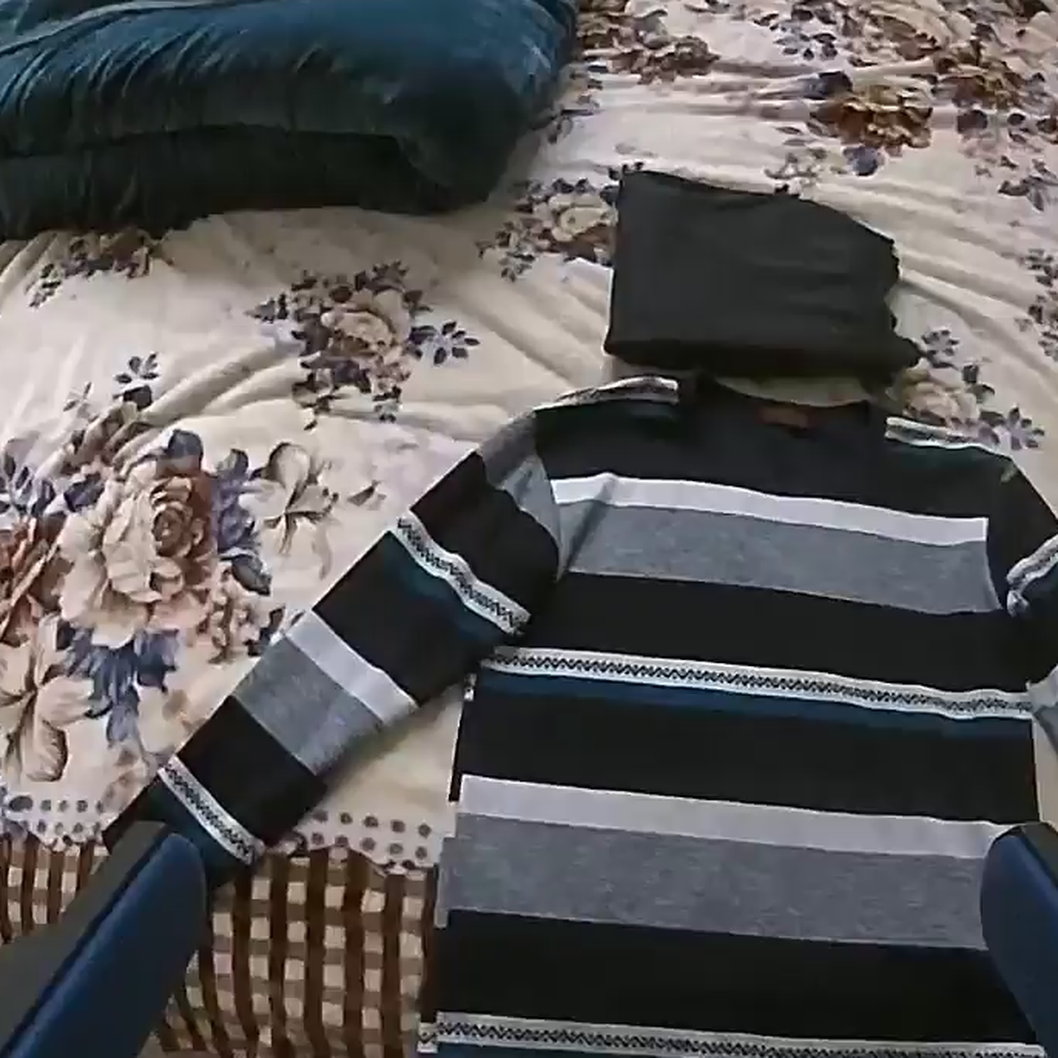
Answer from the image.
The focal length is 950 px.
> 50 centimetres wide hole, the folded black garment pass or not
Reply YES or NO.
YES
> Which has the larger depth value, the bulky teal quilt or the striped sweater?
the bulky teal quilt
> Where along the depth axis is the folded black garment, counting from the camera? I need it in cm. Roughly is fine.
about 100 centimetres
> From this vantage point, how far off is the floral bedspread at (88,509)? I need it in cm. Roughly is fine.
about 89 centimetres
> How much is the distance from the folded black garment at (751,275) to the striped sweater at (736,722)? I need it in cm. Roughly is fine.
about 50 centimetres
